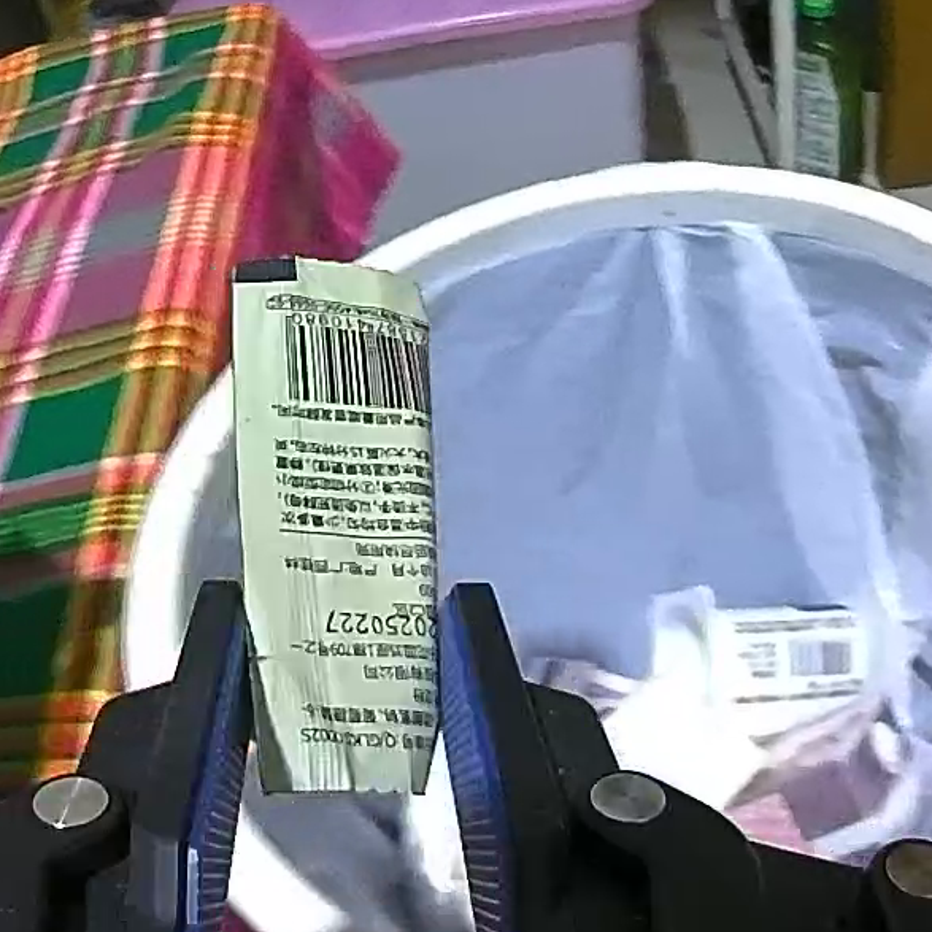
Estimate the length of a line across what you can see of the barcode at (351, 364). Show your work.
True span ≈ 2.1 cm
Edge pixels: (286, 357), (428, 373)
Span in the image = √((428 − 286)² + (373 − 357)²) = 143 px
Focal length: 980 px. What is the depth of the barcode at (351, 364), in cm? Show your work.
Depth = focal length × true span / span in the image = 980 × 2.1 / 143 = 14.4 cm
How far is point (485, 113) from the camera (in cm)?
93.3
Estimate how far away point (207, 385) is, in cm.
29.3
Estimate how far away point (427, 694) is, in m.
0.12
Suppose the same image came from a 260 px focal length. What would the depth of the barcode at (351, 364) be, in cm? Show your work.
Depth = focal length × true span / span in the image = 260 × 2.1 / 143 = 3.8 cm
